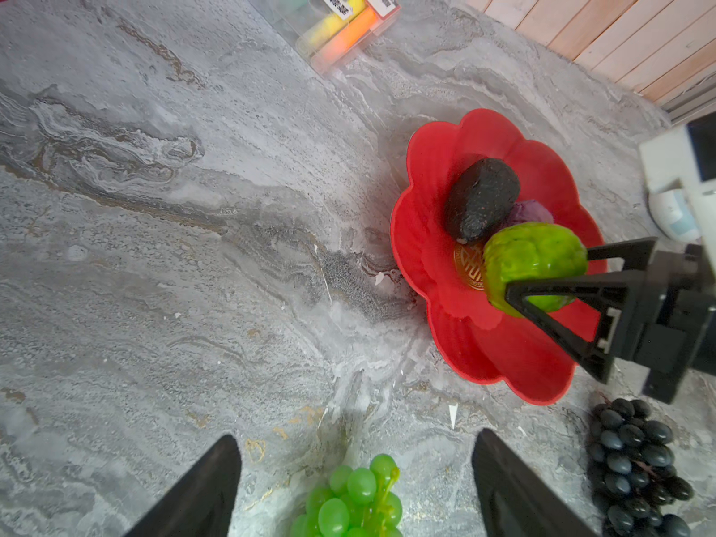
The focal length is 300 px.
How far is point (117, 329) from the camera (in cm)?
19.2
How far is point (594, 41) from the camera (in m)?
0.471
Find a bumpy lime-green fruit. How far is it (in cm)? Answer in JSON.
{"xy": [535, 265], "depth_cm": 20.9}
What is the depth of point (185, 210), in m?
0.222
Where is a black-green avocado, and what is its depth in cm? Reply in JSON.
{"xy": [481, 197], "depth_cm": 26.2}
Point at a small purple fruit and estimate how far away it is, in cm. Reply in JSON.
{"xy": [532, 214], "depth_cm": 28.0}
